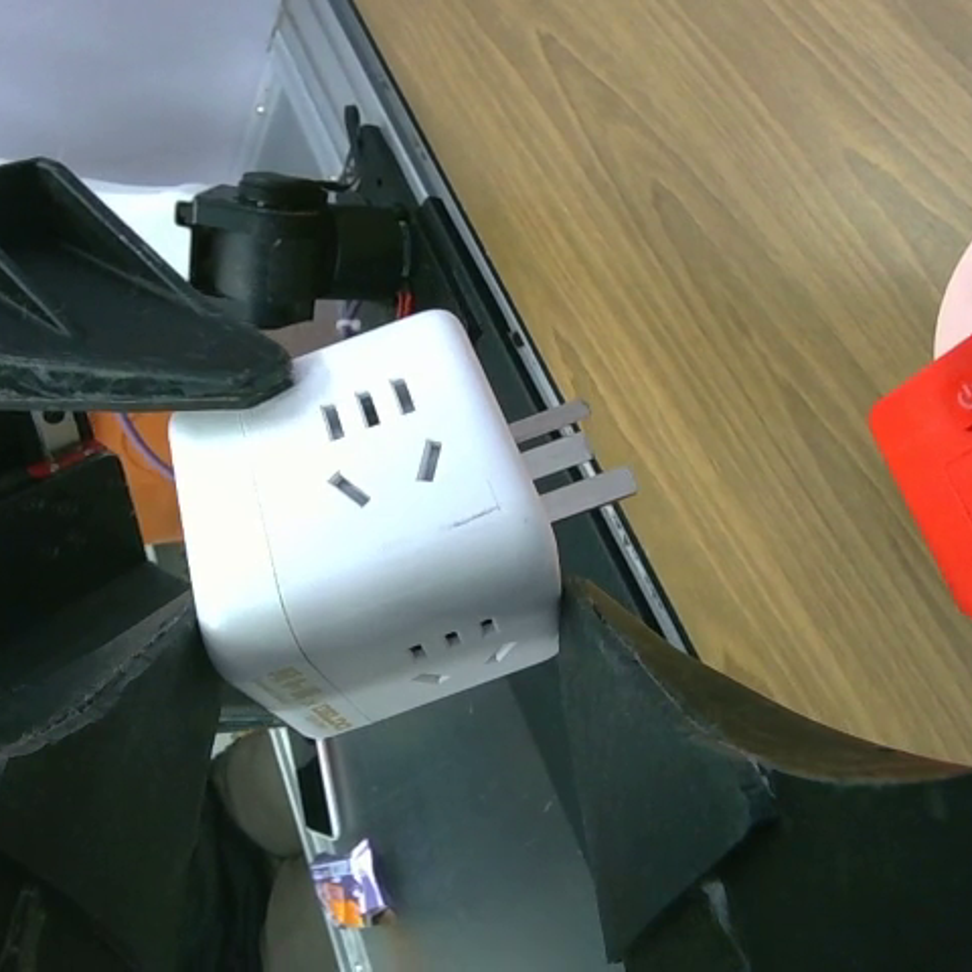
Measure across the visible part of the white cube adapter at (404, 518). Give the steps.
Real size ~ 6.8 cm
Edge pixels: (339, 340), (467, 690)
Size in the image = sqrt((467 - 339)**2 + (690 - 340)**2) = 373 px
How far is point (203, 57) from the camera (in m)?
0.68
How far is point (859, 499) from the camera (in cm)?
30.4
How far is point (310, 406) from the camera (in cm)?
13.8
